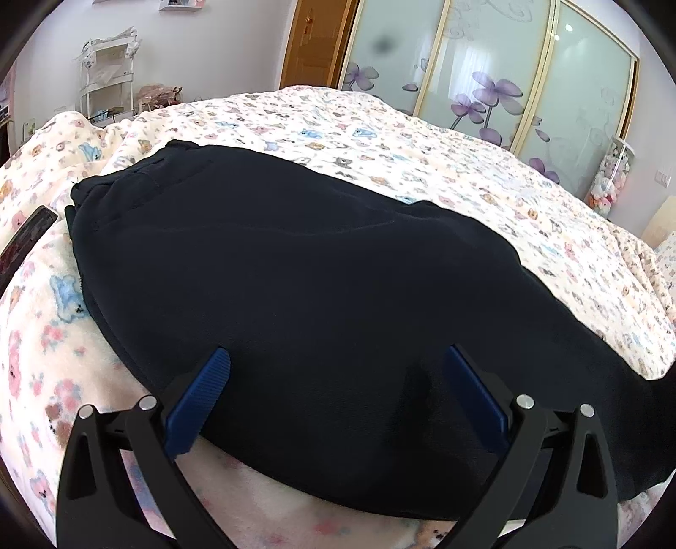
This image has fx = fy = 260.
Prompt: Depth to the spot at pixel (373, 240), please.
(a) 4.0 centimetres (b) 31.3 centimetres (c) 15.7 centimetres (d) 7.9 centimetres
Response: c

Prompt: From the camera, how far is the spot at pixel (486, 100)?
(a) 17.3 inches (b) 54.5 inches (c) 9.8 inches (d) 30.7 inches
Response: b

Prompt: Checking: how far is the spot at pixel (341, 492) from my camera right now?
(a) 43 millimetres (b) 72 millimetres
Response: b

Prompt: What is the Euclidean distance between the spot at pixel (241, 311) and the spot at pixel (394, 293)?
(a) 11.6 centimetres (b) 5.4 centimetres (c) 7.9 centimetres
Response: c

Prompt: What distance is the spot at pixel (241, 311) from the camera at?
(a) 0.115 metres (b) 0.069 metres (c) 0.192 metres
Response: a

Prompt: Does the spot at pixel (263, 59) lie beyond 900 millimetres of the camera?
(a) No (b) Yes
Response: b

